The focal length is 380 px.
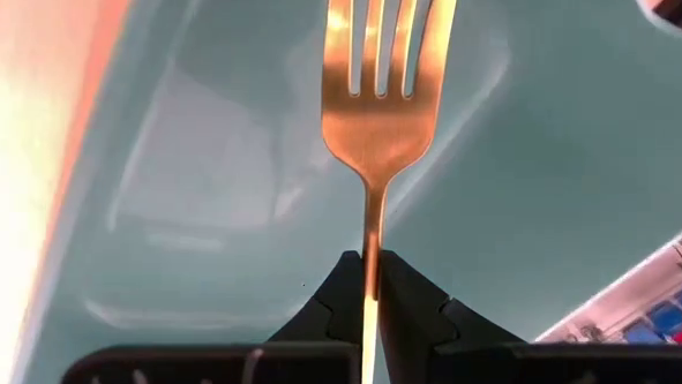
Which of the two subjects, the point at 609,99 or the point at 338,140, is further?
the point at 609,99

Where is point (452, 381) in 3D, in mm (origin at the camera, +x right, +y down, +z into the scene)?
(17, 29, 56)

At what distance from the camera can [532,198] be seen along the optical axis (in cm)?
13.8

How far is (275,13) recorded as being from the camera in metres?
0.10

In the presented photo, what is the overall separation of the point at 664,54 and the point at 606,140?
0.03 metres

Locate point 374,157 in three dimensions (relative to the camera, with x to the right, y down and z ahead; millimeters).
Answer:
(8, -8, 91)

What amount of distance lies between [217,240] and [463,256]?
0.326 ft

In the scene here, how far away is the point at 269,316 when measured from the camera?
18.7cm

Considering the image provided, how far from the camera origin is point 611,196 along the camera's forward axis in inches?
4.78

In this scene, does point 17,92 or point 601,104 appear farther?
point 601,104

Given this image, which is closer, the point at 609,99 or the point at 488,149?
the point at 609,99

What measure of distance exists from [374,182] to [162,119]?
0.07 meters

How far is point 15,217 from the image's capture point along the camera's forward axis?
0.11 meters

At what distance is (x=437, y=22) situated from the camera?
0.09 m

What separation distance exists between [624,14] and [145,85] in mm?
139

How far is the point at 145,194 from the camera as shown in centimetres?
12.3

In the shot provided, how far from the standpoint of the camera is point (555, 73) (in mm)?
134
